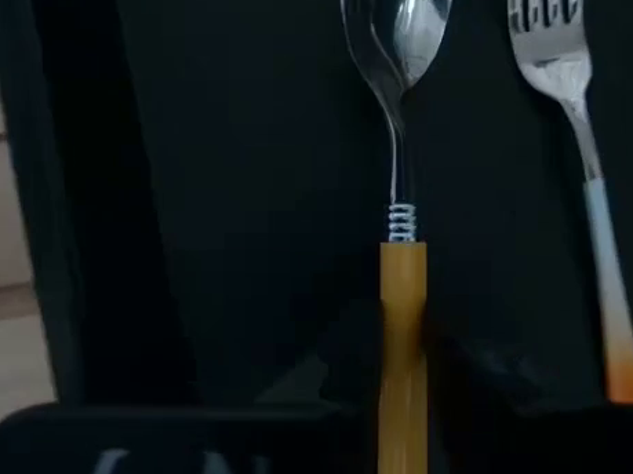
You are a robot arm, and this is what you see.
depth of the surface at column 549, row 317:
11 centimeters
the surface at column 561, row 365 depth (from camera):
11 centimeters
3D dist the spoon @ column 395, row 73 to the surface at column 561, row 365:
9 centimeters
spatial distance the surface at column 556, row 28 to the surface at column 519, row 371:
9 centimeters
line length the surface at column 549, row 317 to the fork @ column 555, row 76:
6 centimeters
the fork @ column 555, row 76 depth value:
11 centimeters
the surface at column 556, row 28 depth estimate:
11 centimeters
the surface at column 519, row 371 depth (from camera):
7 centimeters
